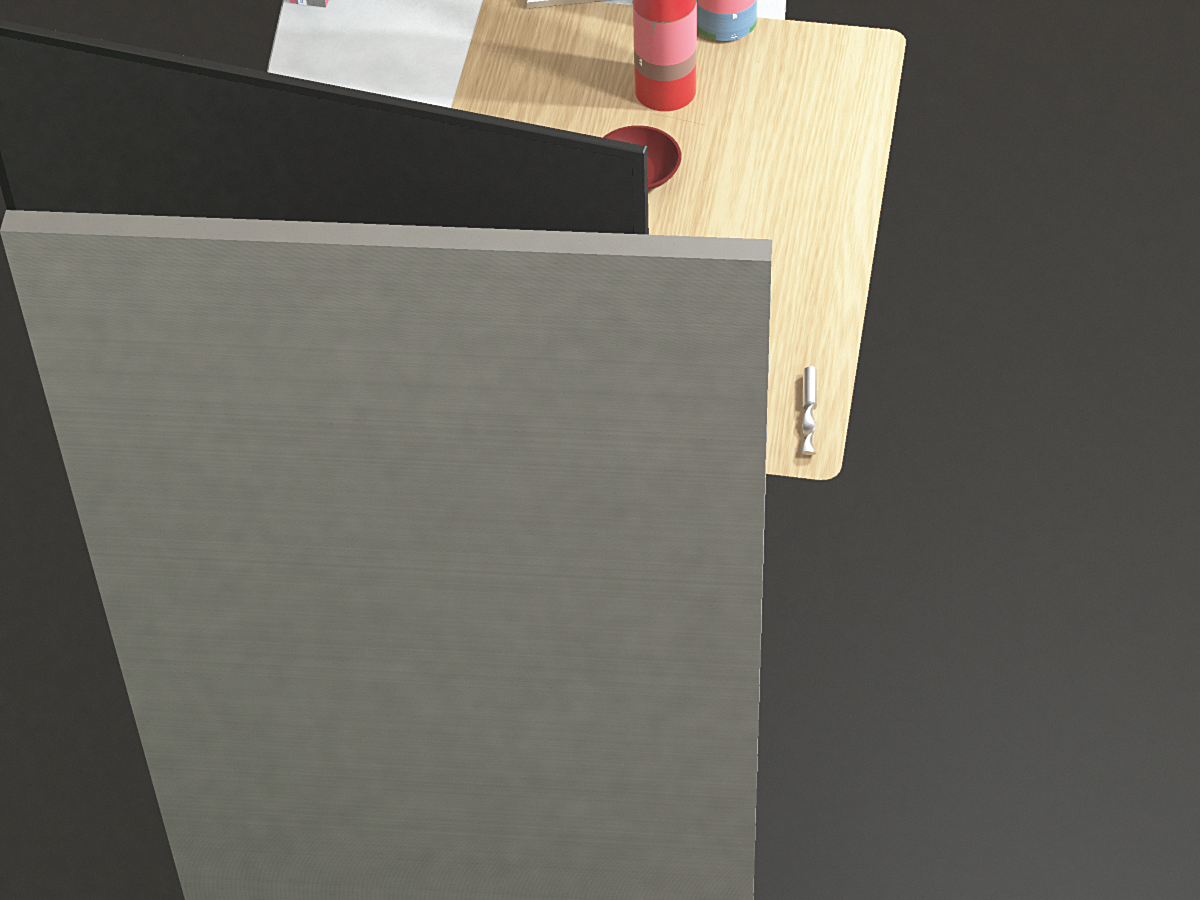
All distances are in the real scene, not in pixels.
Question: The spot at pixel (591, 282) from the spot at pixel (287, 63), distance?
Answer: It's about 0.96 m.

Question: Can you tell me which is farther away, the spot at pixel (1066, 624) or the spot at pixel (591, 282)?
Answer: The spot at pixel (1066, 624) lies farther out.

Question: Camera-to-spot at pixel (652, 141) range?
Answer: Roughly 2.68 m.

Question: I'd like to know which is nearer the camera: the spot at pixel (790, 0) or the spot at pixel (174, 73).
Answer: the spot at pixel (174, 73)

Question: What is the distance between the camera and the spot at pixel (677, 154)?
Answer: Looks like 2.65 m.

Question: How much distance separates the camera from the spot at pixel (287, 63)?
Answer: About 2.78 m.

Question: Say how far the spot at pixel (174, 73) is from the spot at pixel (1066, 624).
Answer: Straight line: 1.50 m.

